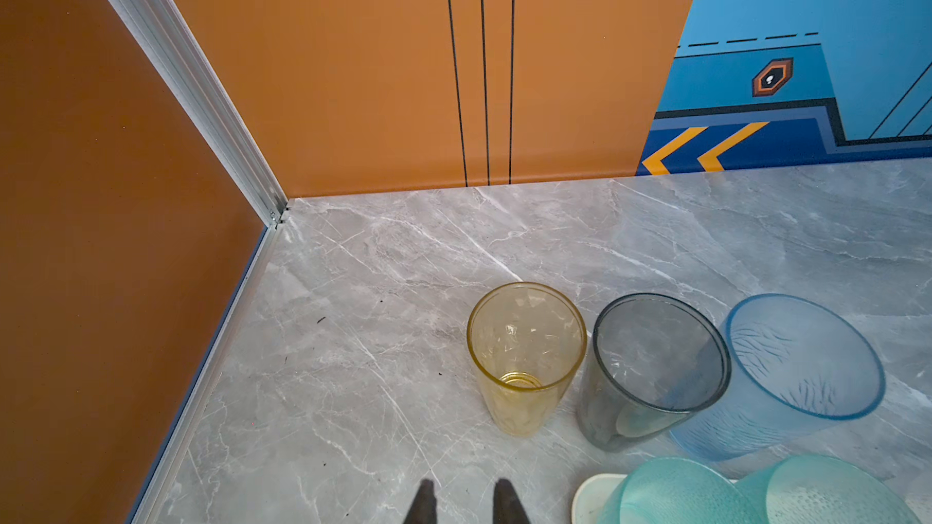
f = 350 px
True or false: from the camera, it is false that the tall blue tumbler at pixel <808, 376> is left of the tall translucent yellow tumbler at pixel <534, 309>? true
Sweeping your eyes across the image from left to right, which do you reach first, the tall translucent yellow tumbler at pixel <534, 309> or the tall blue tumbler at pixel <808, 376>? the tall translucent yellow tumbler
